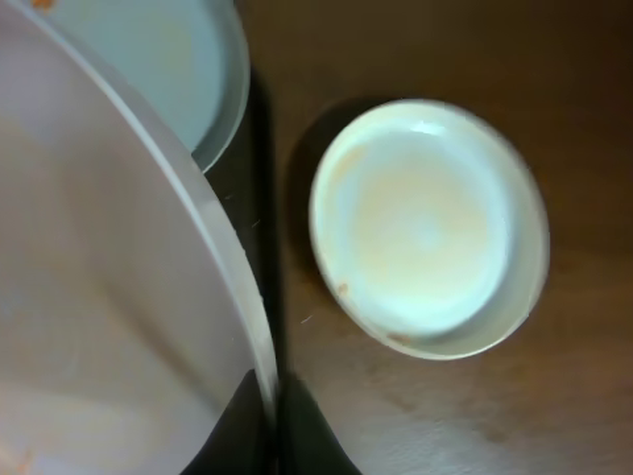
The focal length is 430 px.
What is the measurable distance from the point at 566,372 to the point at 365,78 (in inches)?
10.92

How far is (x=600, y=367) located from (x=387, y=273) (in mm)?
196

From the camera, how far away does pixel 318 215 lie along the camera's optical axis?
0.288m

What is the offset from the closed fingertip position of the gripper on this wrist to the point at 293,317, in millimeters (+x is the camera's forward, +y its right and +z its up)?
(192, -6, -19)

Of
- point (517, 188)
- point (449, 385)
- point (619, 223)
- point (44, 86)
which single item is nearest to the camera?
point (44, 86)

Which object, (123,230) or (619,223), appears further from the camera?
(619,223)

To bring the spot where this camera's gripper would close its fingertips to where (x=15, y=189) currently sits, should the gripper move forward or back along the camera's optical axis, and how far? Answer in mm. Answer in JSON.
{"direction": "forward", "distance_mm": 23}

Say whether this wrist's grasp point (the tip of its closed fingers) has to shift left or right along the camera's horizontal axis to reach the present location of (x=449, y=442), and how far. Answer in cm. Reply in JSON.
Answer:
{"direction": "right", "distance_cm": 10.0}

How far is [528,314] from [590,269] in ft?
0.309

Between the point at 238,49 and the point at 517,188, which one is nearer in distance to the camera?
the point at 238,49

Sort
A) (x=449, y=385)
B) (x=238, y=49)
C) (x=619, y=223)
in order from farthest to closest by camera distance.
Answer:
1. (x=619, y=223)
2. (x=449, y=385)
3. (x=238, y=49)

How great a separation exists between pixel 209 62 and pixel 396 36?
17.0 cm

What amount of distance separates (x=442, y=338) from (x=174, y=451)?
0.734 feet

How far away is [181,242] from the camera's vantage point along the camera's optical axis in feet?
0.321

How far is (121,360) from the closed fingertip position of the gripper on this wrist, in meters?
0.061

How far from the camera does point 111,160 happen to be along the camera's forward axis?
0.099 meters

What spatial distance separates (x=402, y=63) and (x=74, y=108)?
317 mm

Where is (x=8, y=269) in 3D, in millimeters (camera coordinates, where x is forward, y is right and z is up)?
(132, -103, -11)

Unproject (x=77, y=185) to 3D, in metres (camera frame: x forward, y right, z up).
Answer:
(0.108, -0.064, 0.014)

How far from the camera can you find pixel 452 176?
0.350 m

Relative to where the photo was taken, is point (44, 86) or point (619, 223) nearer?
point (44, 86)

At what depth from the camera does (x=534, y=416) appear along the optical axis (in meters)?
0.331

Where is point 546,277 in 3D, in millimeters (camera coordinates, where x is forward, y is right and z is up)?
(363, 183, -32)

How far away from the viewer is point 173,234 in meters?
0.098

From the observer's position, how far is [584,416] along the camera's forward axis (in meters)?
0.345

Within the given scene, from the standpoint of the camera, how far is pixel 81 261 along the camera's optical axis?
0.387ft

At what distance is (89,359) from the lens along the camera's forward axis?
0.134m
